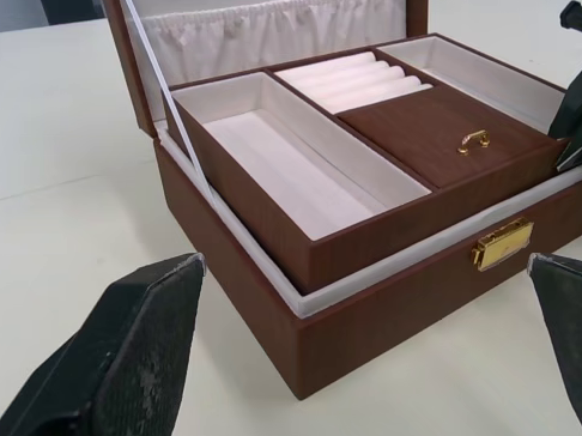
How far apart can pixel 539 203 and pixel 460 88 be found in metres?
0.138

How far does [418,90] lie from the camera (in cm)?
29.7

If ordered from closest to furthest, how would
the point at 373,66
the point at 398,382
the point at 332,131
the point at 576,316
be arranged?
the point at 576,316, the point at 398,382, the point at 332,131, the point at 373,66

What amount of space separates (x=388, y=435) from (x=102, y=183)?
0.265 metres

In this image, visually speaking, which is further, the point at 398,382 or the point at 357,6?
the point at 357,6

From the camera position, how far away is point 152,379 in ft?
0.241

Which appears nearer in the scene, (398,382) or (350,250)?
(350,250)

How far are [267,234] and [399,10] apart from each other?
25.4cm

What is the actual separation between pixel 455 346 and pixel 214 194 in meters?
0.137

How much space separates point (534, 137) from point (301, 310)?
0.157 m

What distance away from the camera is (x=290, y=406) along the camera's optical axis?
204 mm

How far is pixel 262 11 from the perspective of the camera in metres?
0.311

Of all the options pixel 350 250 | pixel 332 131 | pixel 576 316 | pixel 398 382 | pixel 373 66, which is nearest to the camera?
pixel 576 316

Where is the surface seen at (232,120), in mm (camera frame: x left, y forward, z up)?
(36, 302, 61)

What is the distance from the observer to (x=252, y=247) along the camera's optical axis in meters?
0.197

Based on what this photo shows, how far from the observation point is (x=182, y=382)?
90 mm

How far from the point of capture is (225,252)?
22.4cm

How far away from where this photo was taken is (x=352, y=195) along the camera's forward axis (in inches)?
9.39

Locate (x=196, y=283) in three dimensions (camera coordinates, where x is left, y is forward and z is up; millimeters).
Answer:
(19, 96, -13)

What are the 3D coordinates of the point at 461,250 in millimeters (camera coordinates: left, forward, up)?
(-76, 206, -15)

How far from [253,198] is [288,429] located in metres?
0.097

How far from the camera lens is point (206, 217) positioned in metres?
0.236
